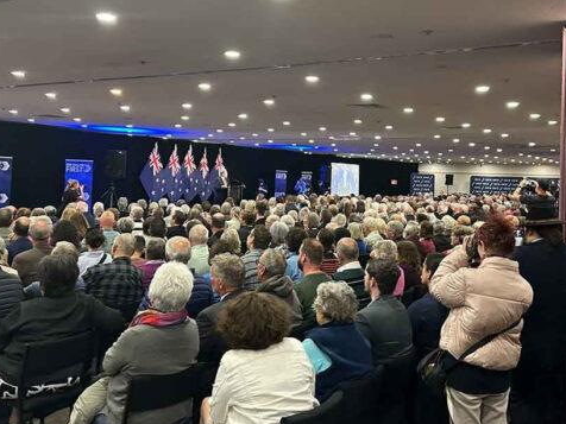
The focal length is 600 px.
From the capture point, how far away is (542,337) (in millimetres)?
3657

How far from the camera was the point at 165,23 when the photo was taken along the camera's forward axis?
5998mm

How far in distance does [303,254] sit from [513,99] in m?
7.45

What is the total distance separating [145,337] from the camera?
3.03 meters

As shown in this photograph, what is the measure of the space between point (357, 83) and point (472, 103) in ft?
9.59

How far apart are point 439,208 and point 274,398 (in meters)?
13.0

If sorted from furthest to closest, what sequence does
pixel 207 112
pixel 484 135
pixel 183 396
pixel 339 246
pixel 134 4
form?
pixel 484 135 → pixel 207 112 → pixel 134 4 → pixel 339 246 → pixel 183 396

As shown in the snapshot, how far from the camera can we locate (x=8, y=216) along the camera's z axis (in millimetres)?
7101

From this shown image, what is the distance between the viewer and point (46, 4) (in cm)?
545

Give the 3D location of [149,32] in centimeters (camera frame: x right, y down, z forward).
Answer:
(-143, -193, 643)

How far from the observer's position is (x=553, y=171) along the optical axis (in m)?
36.1

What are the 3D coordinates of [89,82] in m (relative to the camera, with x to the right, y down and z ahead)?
(-3.22, -2.16, 10.00)

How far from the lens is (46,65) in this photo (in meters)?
8.63

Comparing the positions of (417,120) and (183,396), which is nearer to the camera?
(183,396)

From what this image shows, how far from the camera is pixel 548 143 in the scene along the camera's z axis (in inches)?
766

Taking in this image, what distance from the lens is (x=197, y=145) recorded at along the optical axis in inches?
944

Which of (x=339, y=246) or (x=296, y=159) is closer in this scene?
(x=339, y=246)

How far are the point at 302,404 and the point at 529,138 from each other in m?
17.5

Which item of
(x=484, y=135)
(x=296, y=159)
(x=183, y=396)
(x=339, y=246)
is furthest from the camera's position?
(x=296, y=159)

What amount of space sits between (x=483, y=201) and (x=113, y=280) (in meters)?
15.7

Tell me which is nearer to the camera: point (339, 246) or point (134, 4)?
point (339, 246)

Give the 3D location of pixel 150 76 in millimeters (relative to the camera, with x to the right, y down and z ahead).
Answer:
(-2039, -2088, 9221)

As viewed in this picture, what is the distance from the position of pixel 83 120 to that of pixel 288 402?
16.0 metres
